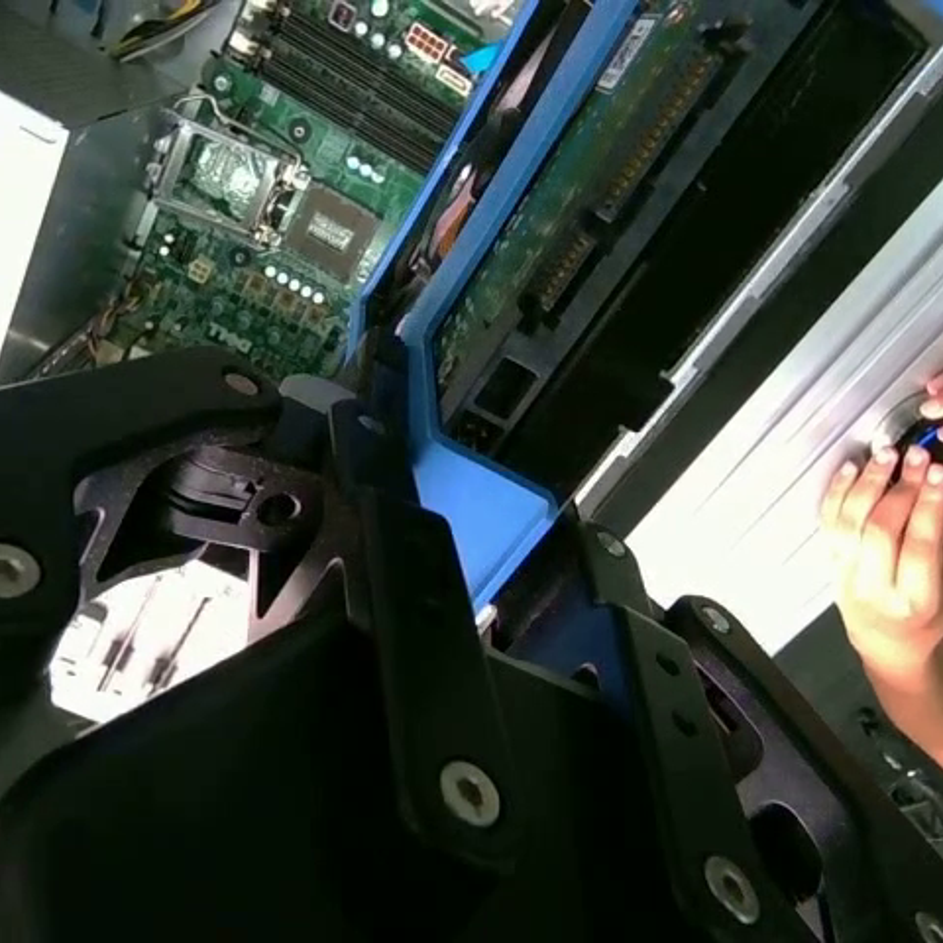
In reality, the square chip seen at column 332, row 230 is 4 centimetres wide.
